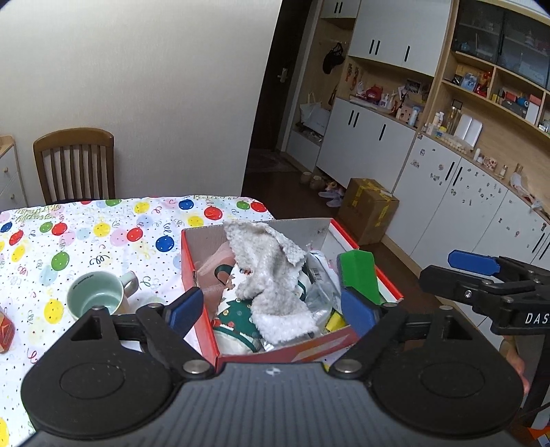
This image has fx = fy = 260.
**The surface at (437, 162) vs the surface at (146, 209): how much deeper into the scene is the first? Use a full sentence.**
Taking the surface at (146, 209) as the reference, the surface at (437, 162) is farther away by 0.93 m.

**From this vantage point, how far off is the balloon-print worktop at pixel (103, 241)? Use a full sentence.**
From the viewpoint of this photo, the balloon-print worktop at pixel (103, 241) is 0.43 m away.

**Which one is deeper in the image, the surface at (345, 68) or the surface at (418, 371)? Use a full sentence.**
In this photo, of the surface at (418, 371) and the surface at (345, 68), the more distant one is the surface at (345, 68).

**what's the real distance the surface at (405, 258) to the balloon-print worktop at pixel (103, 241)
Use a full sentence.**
The straight-line distance between the surface at (405, 258) and the balloon-print worktop at pixel (103, 241) is 1.94 m.

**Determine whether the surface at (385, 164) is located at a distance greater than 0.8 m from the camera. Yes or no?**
yes

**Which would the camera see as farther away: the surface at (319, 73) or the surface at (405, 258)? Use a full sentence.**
When the surface at (319, 73) and the surface at (405, 258) are compared by camera distance, the farther is the surface at (319, 73).

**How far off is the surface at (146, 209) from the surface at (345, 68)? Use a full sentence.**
The segment joining the surface at (345, 68) and the surface at (146, 209) has a length of 2.34 m.

